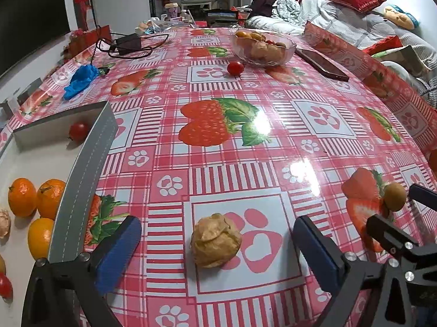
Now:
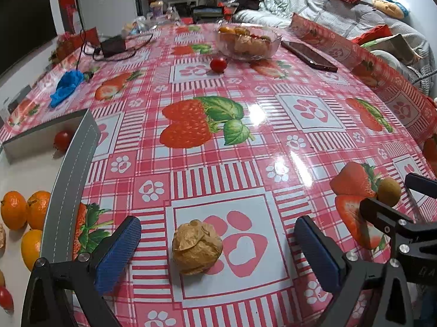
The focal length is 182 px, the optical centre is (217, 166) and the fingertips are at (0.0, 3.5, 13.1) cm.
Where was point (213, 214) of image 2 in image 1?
[231, 211]
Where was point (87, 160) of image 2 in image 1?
[103, 153]
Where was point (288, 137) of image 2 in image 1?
[303, 141]
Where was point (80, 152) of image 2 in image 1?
[97, 144]
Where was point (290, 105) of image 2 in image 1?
[304, 111]
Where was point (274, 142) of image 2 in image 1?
[290, 145]
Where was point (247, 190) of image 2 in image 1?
[264, 189]
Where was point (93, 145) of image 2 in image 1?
[110, 138]
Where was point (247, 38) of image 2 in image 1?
[264, 44]
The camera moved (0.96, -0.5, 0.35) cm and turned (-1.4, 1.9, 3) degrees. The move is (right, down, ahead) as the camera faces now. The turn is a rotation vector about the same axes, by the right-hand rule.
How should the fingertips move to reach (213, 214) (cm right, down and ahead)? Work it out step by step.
In image 1: (231, 211)
Lens distortion: small
With the camera's turn undone = (231, 211) rotated by (1.4, -1.9, -3) degrees = (227, 206)
Shift in x = 227 - 213 = 14 px
Pixels from centre = 227 - 217 = 10 px
Depth = (focal length × move right - pixels from centre × move ahead) / shift = (182 × 0.96 - 10 × 0.35) / 14 = (174.72 - 3.5) / 14 = 171.22 / 14 = 12.2 cm
Right of the camera = (x - centre x) × depth / focal length = (213 - 217) × 12.2 / 182 = -0.3 cm
Down from the camera = (y - centre y) × depth / focal length = (214 - 166) × 12.2 / 182 = 3.2 cm
From the fingertips = (right, down, depth) - fingertips = (-0.3, 3.2, 12.2) - (0.0, 3.5, 13.1) = (-0.3, -0.3, -0.9) cm
Would closing now pinch that exact spot? yes
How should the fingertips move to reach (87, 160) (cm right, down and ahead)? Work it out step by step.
In image 1: (103, 153)
Lens distortion: too large to triangulate
Depth ≈ 13.6 cm
Right of the camera ≈ -11.8 cm
Down from the camera ≈ -0.5 cm
From the fingertips = (right, down, depth) - fingertips = (-11.8, -0.5, 13.6) - (0.0, 3.5, 13.1) = (-11.8, -4.0, 0.5) cm
Would closing now pinch that exact spot? no
